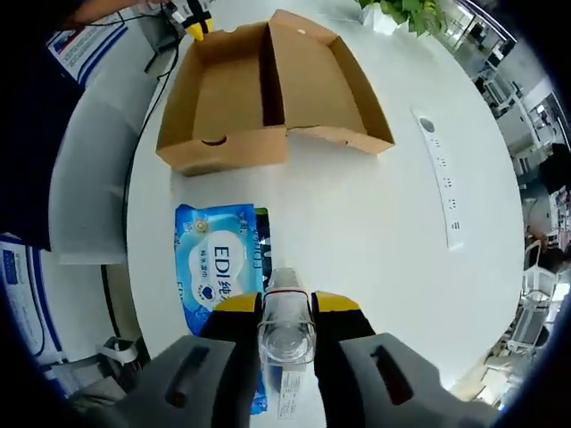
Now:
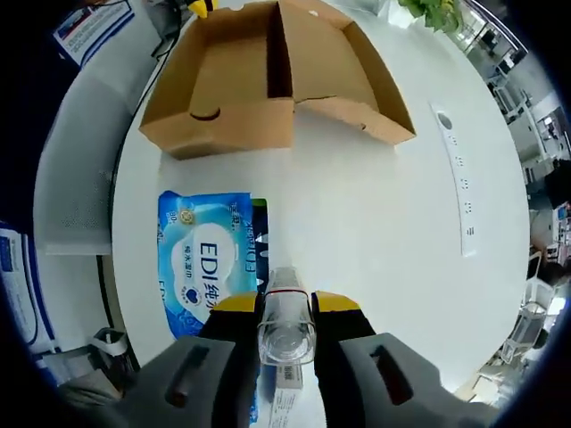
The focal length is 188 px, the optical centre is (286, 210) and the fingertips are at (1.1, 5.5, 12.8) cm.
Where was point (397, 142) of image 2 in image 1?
[379, 151]
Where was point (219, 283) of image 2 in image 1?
[231, 280]
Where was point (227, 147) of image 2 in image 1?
[231, 165]
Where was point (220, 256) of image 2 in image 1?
[232, 257]
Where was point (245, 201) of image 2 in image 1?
[250, 211]
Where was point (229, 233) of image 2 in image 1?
[238, 237]
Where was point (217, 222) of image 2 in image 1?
[227, 229]
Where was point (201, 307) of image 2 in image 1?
[215, 302]
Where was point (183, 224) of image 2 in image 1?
[198, 232]
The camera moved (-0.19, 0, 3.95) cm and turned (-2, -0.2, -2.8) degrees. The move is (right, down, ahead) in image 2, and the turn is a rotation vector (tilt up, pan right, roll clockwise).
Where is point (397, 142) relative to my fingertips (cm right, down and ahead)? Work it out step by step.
Same point in image 1: (379, 151)
Lens distortion: too large to triangulate
Depth by eye ≈ 20.1 cm
Right of the camera ≈ 14.3 cm
Down from the camera ≈ -8.8 cm
From the fingertips = (right, down, depth) − fingertips = (14.3, -8.8, 20.1) − (1.1, 5.5, 12.8) = (13.2, -14.3, 7.3) cm
Would closing now pinch that exact spot? no
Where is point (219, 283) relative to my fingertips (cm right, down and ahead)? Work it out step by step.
Same point in image 1: (231, 280)
Lens distortion: too large to triangulate
Depth by eye ≈ 16.2 cm
Right of the camera ≈ -6.3 cm
Down from the camera ≈ 7.0 cm
From the fingertips = (right, down, depth) − fingertips = (-6.3, 7.0, 16.2) − (1.1, 5.5, 12.8) = (-7.4, 1.5, 3.4) cm
Would closing now pinch that exact spot? no
